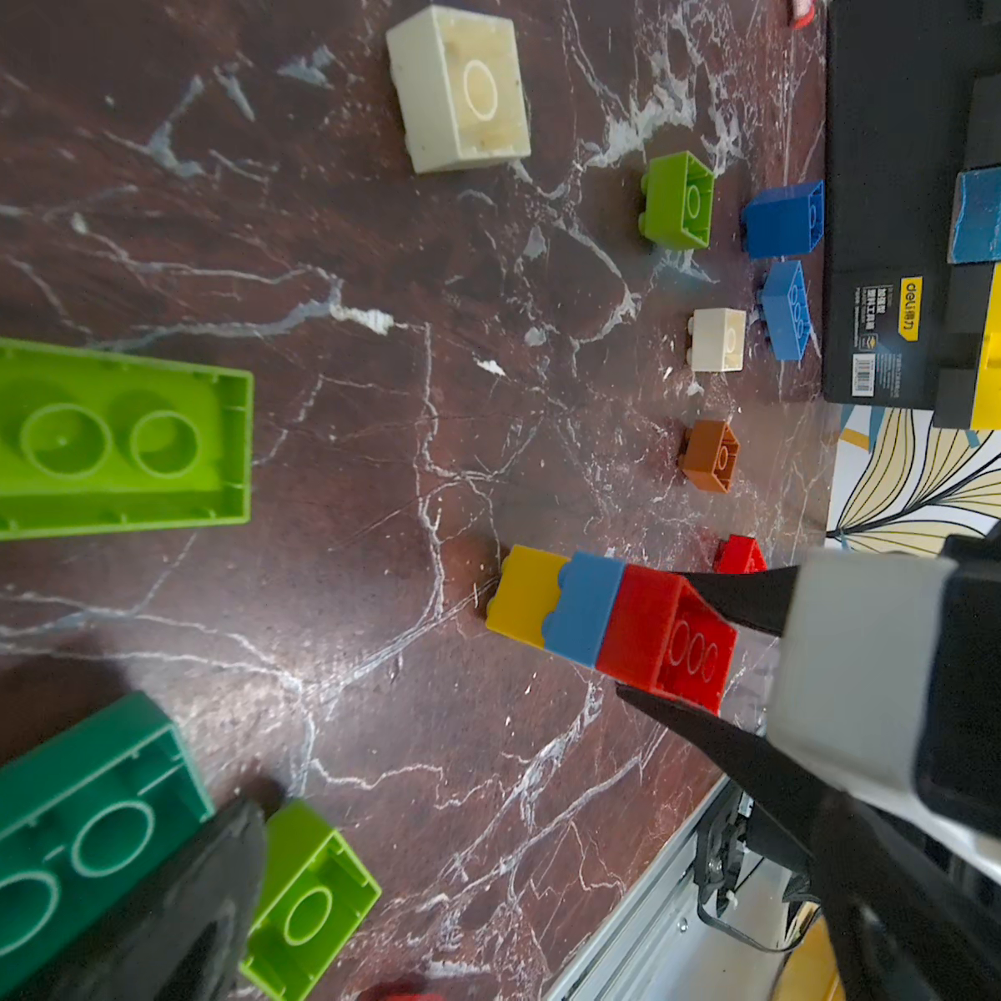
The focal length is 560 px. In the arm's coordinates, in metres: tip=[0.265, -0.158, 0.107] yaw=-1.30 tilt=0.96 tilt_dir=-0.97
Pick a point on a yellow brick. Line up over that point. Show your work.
Yellow brick: pixel (526, 599)
Going straight down, the gripper lands at: (261, 659)
Gap right in the picture ≈ 0.085 m
Gap up in the picture ≈ -0.005 m, after correcting for the viewing angle (in raw pixels, the point is above the landing spot)
Picture right, in the arm's axes = (cos(yaw), sin(yaw)) = (cos(-1.30), sin(-1.30)) = (0.267, -0.964)
Picture up, in the arm's axes = (-sin(yaw), cos(yaw)) = (0.964, 0.267)
Move = gap right · picture right + gap up · picture up = 0.085 · (0.267, -0.964) + (-0.005) · (0.964, 0.267) = (0.018, -0.083) m
Target = tip + move = (0.265, -0.158) + (0.018, -0.083) = (0.283, -0.241) m
Length of the move = √(0.018² + (-0.083)²) = 0.085 m
Lined up before the move (within 0.02 m)? 0.085 ≥ 0.02, so no
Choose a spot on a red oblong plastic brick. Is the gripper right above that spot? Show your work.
Red oblong plastic brick: pixel (671, 641)
Going straight down, the gripper lands at: (261, 659)
Gap right in the picture ≈ 0.077 m
Gap up in the picture ≈ -0.002 m
Picture right, in the arm's axes = (cos(yaw), sin(yaw)) = (cos(-1.30), sin(-1.30)) = (0.267, -0.964)
Picture up, in the arm's axes = (-sin(yaw), cos(yaw)) = (0.964, 0.267)
Move = gap right · picture right + gap up · picture up = 0.077 · (0.267, -0.964) + (-0.002) · (0.964, 0.267) = (0.019, -0.075) m
Target = tip + move = (0.265, -0.158) + (0.019, -0.075) = (0.284, -0.233) m
Length of the move = √(0.019² + (-0.075)²) = 0.077 m
Lined up (within 0.02 m)? 0.077 ≥ 0.02, so no
